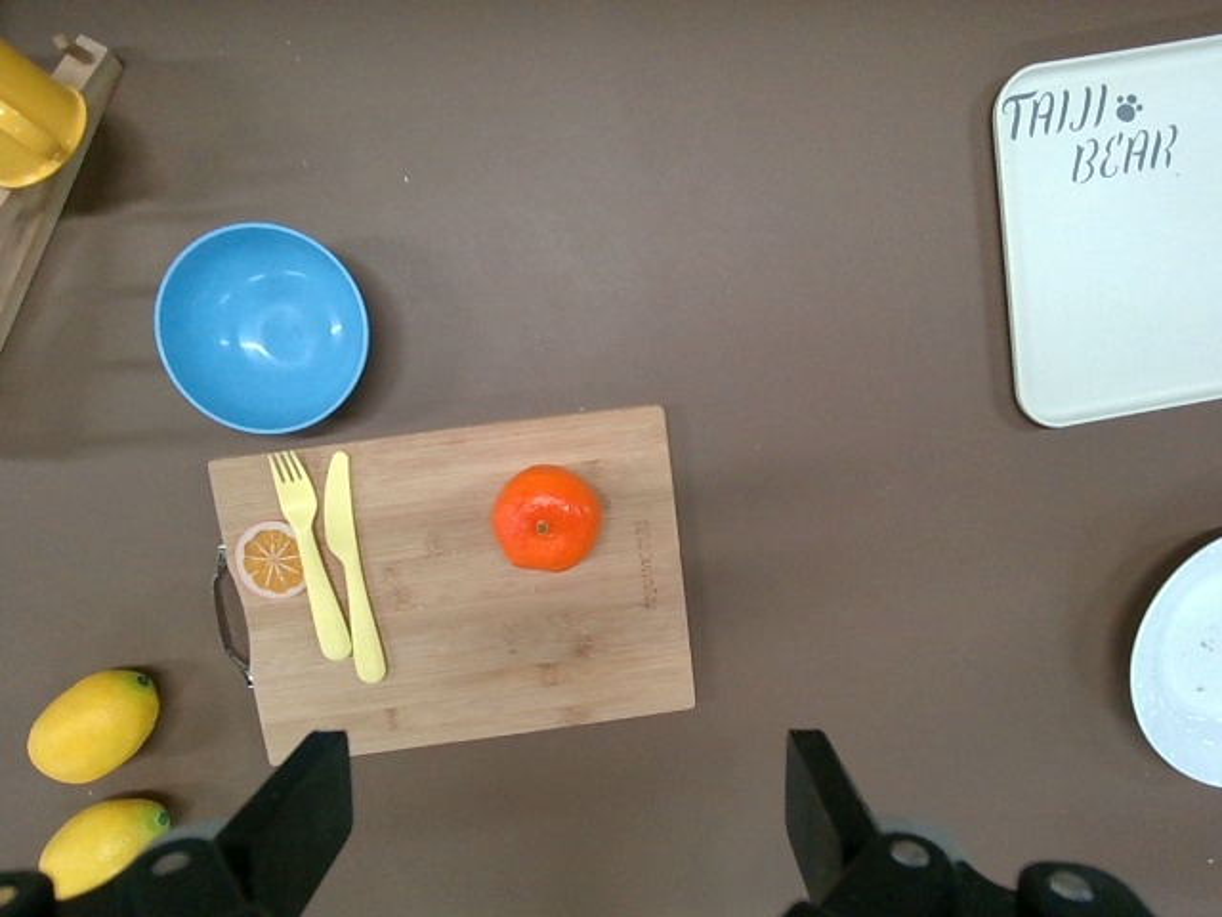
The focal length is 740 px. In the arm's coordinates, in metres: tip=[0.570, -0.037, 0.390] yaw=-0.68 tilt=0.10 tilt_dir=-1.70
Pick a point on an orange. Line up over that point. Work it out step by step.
Orange: at (545, 514)
Where the gripper would land: (575, 461)
Offset right in the picture ≈ -0.021 m
Offset up in the picture ≈ -0.025 m
Picture right, in the arm's axes = (cos(yaw), sin(yaw)) = (cos(-0.68), sin(-0.68)) = (0.778, -0.629)
Picture up, in the arm's axes = (-sin(yaw), cos(yaw)) = (0.629, 0.778)
Move = offset right * picture right + offset up * picture up = -0.021 * (0.778, -0.629) + (-0.025) * (0.629, 0.778) = (-0.032, -0.006) m
New position = tip + move = (0.570, -0.037) + (-0.032, -0.006) = (0.538, -0.043) m
Distance to move = sqrt((-0.032)^2 + (-0.006)^2) = 0.033 m
Lined up before moving (within 0.02 m)? 0.033 >= 0.02, so no
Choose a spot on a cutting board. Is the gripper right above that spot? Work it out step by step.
Cutting board: at (499, 648)
Where the gripper would land: (575, 461)
Offset right in the picture ≈ -0.063 m
Offset up in the picture ≈ -0.140 m
Picture right, in the arm's axes = (cos(yaw), sin(yaw)) = (cos(-0.68), sin(-0.68)) = (0.778, -0.629)
Picture up, in the arm's axes = (-sin(yaw), cos(yaw)) = (0.629, 0.778)
Move = offset right * picture right + offset up * picture up = -0.063 * (0.778, -0.629) + (-0.140) * (0.629, 0.778) = (-0.137, -0.069) m
New position = tip + move = (0.570, -0.037) + (-0.137, -0.069) = (0.433, -0.106) m
Distance to move = sqrt((-0.137)^2 + (-0.069)^2) = 0.153 m
Lined up (within 0.02 m)? 0.153 >= 0.02, so no
